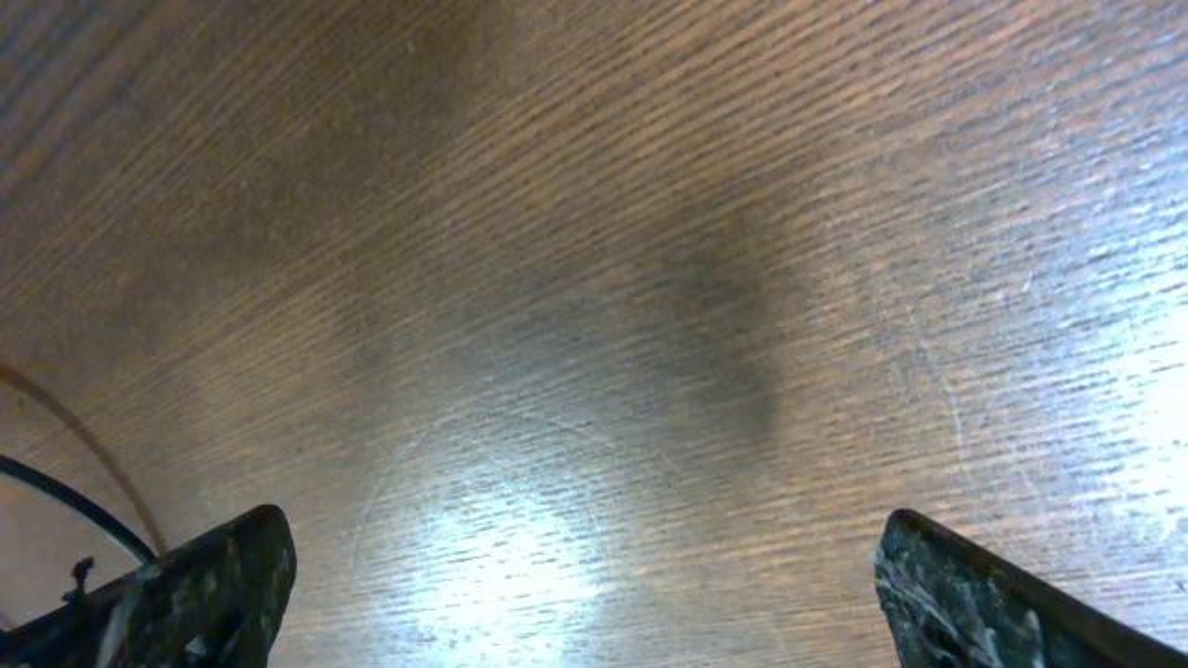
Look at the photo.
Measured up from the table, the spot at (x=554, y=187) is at 0.00 meters.
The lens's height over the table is 0.12 meters.
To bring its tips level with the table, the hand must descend 0.05 meters.
